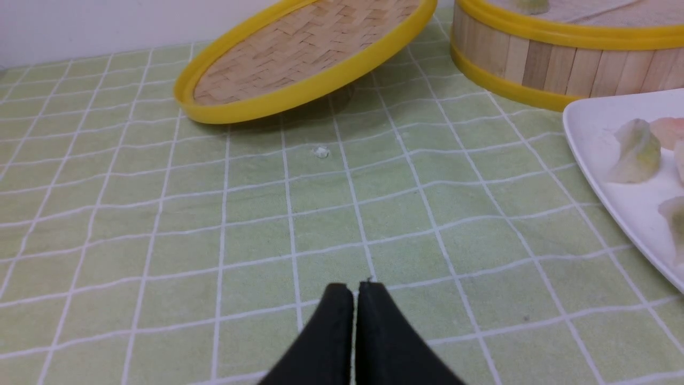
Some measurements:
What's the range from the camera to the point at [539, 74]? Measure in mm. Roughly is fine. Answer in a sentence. The camera is separated from the point at [539, 74] by 397 millimeters.
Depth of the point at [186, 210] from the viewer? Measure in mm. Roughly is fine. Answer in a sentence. Judging by eye, the point at [186, 210] is 356 millimeters from the camera.
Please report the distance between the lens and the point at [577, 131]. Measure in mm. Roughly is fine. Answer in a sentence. The point at [577, 131] is at a depth of 352 millimeters.
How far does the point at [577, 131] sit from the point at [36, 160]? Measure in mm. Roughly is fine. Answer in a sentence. The point at [36, 160] and the point at [577, 131] are 440 millimeters apart.
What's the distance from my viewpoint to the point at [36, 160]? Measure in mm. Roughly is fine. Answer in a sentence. Seen from the camera, the point at [36, 160] lies at a depth of 418 millimeters.
